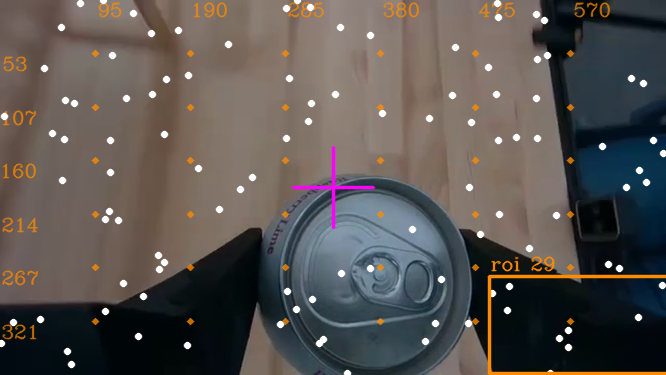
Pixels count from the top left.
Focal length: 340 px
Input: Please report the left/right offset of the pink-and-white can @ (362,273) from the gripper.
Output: 0.003 meters left
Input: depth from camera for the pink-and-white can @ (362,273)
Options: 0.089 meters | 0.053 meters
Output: 0.089 meters
